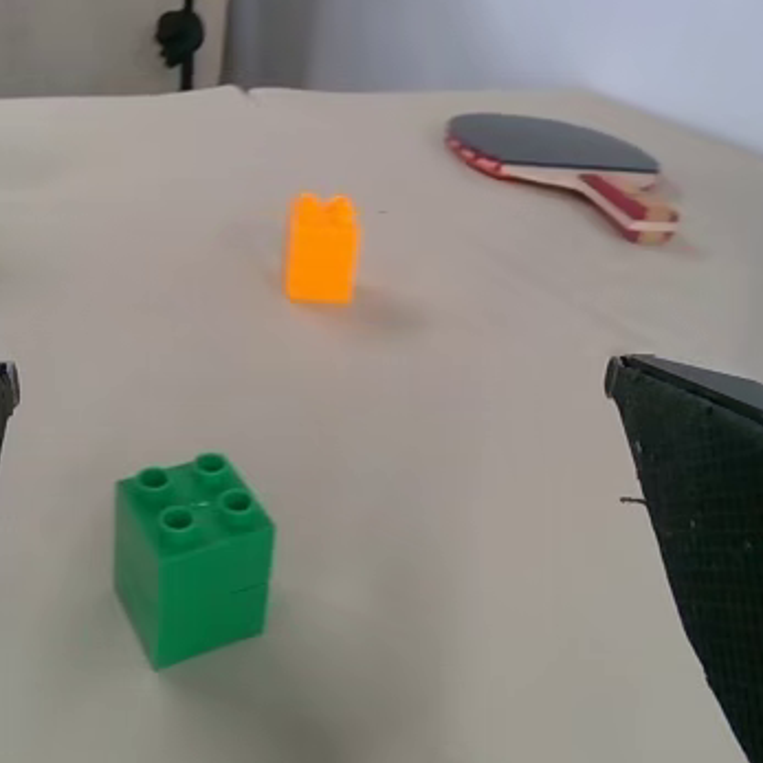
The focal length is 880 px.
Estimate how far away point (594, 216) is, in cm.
55.9
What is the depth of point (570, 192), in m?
0.60
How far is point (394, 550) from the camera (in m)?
0.27
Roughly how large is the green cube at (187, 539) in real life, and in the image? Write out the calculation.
Actual size ≈ 4.9 cm
Opposite edges: (162, 467), (225, 643)
Size in pixels = √((225 − 162)² + (643 − 467)²) = 187 px
